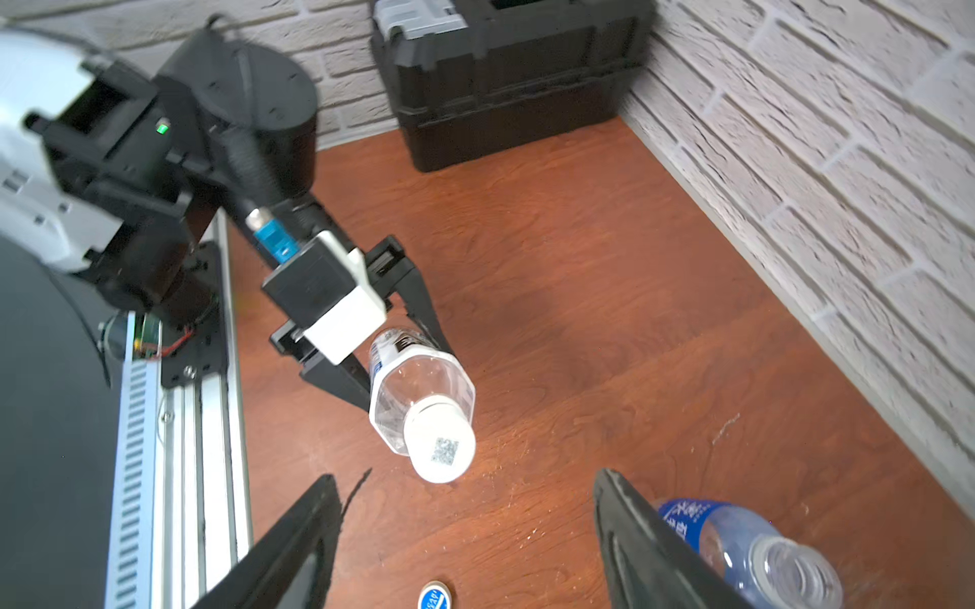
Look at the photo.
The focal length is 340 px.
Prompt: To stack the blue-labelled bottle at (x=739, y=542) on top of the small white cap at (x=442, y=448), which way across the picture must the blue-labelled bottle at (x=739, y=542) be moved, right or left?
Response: Left.

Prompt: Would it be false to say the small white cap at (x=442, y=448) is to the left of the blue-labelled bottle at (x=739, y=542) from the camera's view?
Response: No.

